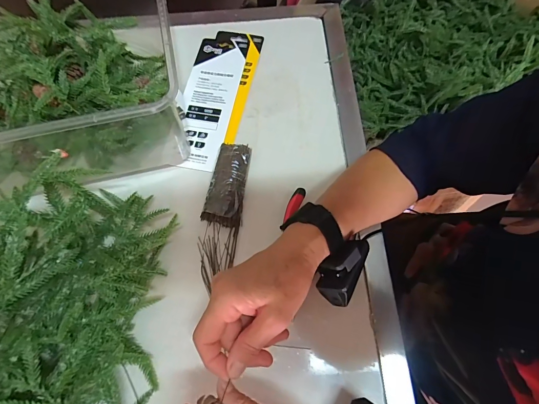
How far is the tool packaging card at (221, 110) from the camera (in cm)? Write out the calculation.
Endpoints: (233, 32), (193, 169)
Physical size ≈ 20.7 cm
Size in the image = sqrt((233 - 193)^2 + (169 - 32)^2) = 143 px
Focal length ≈ 310 px
Distance = focal length * physical size / size in the image = 310 * 20.7 / 143 = 44.9 cm
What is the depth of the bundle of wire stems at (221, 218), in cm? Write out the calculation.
Endpoints: (230, 144), (209, 295)
Physical size ≈ 18.3 cm
Size in the image = sqrt((230 - 209)^2 + (295 - 144)^2) = 152 px
Distance = focal length * physical size / size in the image = 310 * 18.3 / 152 = 37.3 cm
